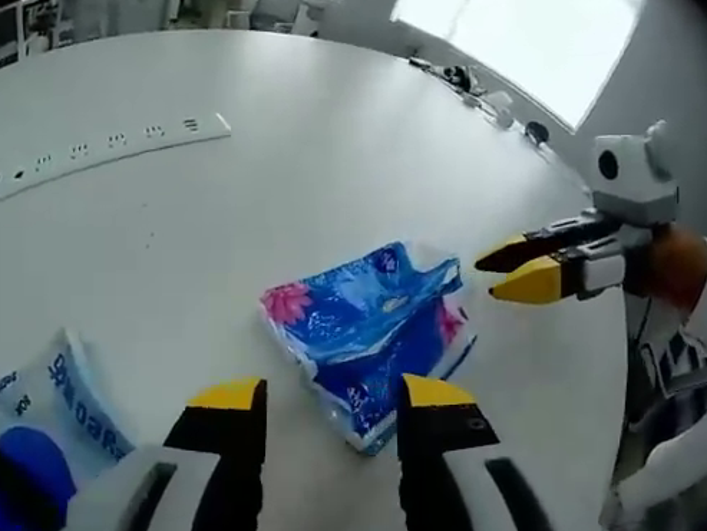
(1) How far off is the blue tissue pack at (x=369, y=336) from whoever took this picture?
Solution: 160mm
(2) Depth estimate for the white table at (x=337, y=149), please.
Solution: 332mm
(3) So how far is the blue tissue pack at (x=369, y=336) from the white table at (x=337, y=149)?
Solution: 244mm
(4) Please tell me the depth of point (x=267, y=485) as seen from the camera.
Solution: 117mm
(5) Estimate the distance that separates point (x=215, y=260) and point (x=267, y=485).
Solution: 141mm
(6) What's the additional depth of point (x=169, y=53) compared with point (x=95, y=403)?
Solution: 301mm
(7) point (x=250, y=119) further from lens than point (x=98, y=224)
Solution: Yes
